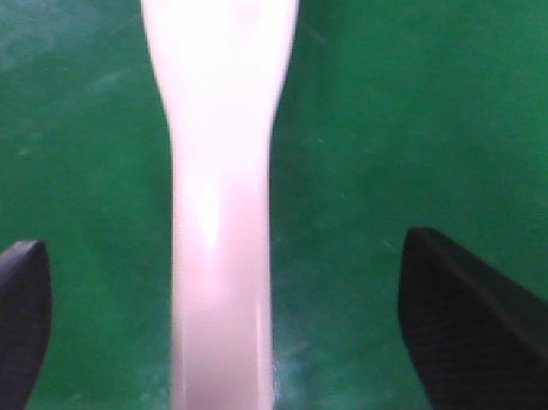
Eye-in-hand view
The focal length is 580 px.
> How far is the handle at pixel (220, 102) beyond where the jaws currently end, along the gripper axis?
3.4 cm
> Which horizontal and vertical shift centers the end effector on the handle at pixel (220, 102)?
left 0.0 cm / up 2.7 cm
